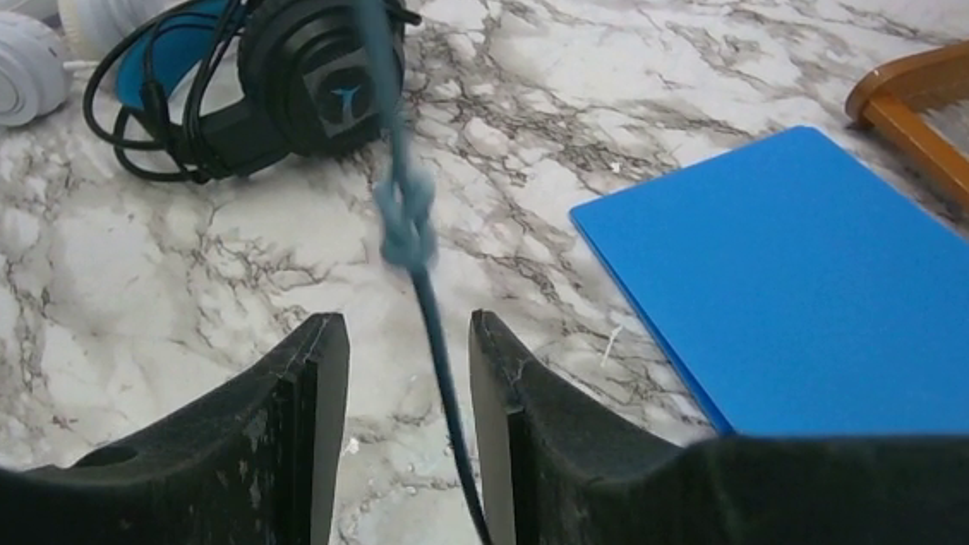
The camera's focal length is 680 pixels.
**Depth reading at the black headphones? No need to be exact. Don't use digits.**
Fifteen inches

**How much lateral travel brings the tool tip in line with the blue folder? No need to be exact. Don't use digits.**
Right by seven inches

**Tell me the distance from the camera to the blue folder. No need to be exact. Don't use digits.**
Thirteen inches

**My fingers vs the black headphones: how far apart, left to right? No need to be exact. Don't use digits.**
Left by two inches

